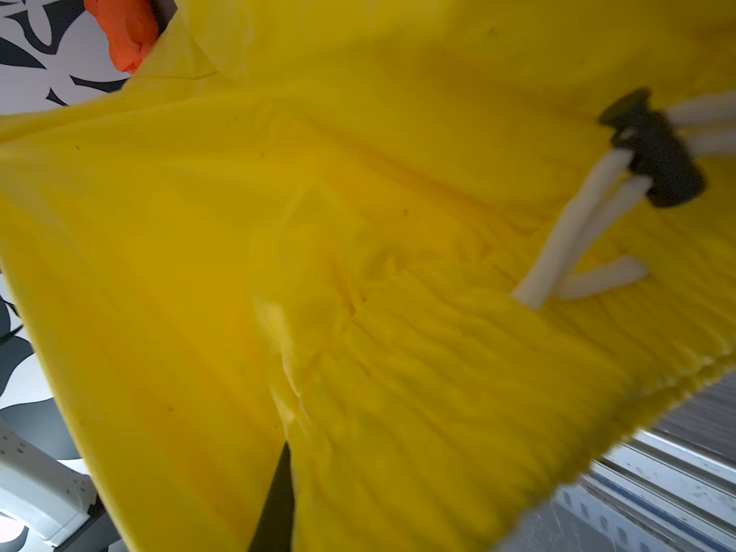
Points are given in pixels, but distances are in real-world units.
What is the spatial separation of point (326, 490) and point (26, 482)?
0.525 meters

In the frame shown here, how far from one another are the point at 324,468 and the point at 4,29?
0.874 metres

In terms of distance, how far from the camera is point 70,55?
519mm

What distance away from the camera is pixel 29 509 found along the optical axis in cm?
33.0

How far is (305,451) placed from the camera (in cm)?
7.6

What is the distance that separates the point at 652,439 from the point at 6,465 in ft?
1.981

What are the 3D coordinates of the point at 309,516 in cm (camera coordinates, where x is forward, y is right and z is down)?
(6.3, -1.2, 4.7)

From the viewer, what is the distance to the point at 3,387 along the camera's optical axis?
50.7 cm

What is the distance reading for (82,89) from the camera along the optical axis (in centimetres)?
53.5

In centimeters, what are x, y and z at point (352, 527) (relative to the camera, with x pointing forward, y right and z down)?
(6.1, -0.3, 4.6)

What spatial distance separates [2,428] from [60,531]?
0.523ft

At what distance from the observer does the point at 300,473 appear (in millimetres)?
72

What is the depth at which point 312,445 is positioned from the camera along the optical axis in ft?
0.253

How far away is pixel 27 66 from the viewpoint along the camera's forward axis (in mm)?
484

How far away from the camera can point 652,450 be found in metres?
0.181

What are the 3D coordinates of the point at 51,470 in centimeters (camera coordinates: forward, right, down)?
(34.8, -41.9, 24.3)

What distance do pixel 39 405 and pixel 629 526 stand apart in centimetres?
90.9
